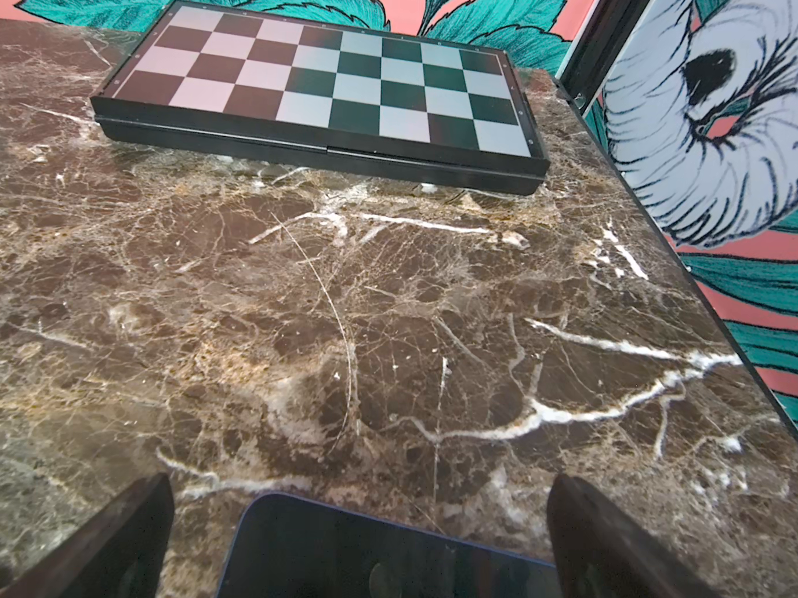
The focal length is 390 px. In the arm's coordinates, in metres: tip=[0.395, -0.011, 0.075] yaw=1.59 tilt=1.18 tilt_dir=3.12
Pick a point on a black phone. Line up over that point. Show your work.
Black phone: at (316, 559)
Going straight down, the gripper lands at: (339, 541)
Gap right in the picture ≈ -0.008 m
Gap up in the picture ≈ -0.005 m
Picture right, in the arm's axes = (cos(yaw), sin(yaw)) = (cos(1.59), sin(1.59)) = (-0.019, 1.000)
Picture up, in the arm's axes = (-sin(yaw), cos(yaw)) = (-1.000, -0.019)
Move = gap right · picture right + gap up · picture up = -0.008 · (-0.019, 1.000) + (-0.005) · (-1.000, -0.019) = (0.005, -0.008) m
New position = tip + move = (0.395, -0.011) + (0.005, -0.008) = (0.400, -0.019) m
Length of the move = √(0.005² + (-0.008)²) = 0.009 m
Already lined up (within 0.02 m)? 0.009 < 0.02, so yes
